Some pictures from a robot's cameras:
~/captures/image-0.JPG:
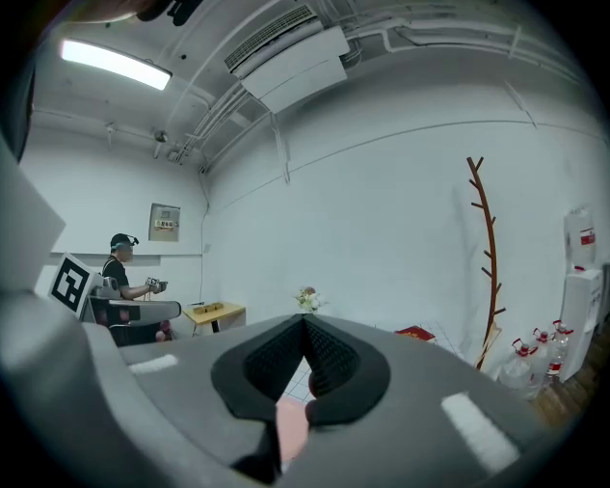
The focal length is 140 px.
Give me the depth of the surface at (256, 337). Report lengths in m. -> about 0.07 m
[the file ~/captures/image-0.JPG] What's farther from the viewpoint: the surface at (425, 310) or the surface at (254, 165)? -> the surface at (254, 165)
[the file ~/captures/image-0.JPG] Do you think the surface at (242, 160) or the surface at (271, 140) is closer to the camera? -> the surface at (271, 140)
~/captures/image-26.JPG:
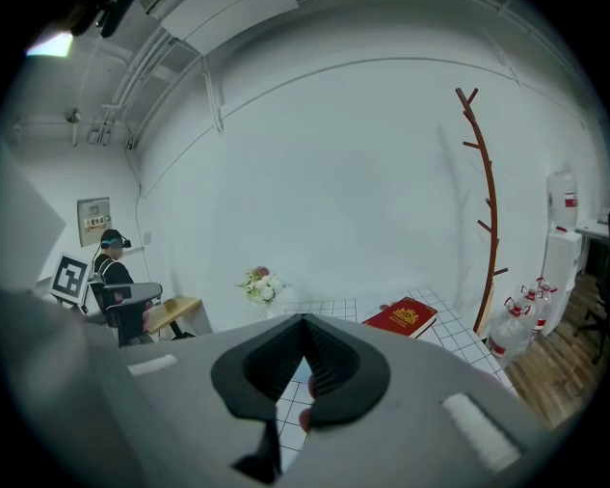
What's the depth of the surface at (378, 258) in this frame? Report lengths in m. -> about 0.70 m
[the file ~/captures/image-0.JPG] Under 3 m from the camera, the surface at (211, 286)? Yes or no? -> yes
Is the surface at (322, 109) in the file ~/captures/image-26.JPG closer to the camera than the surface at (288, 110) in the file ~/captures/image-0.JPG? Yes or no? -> yes
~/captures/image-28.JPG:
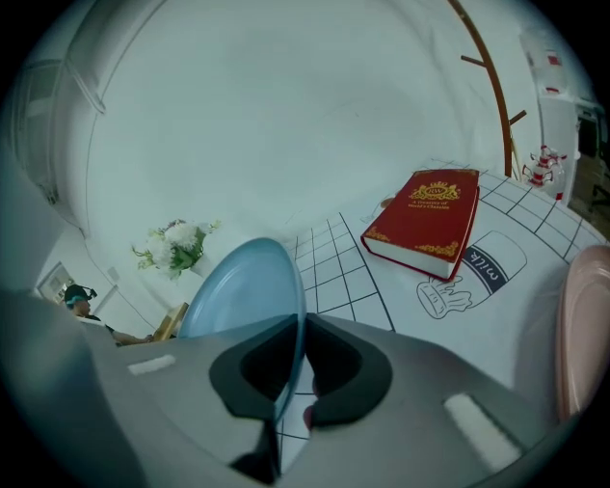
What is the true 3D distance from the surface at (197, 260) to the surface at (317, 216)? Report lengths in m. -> about 0.42 m
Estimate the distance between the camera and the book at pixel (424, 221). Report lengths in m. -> about 0.20 m
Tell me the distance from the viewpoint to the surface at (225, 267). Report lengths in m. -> about 0.21 m
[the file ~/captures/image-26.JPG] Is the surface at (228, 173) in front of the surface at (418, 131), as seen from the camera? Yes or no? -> no
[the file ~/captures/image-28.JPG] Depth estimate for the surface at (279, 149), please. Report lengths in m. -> about 0.42 m
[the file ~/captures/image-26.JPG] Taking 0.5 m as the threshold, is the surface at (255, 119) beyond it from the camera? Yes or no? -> yes
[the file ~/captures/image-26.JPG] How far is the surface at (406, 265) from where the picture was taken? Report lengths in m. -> about 0.67 m
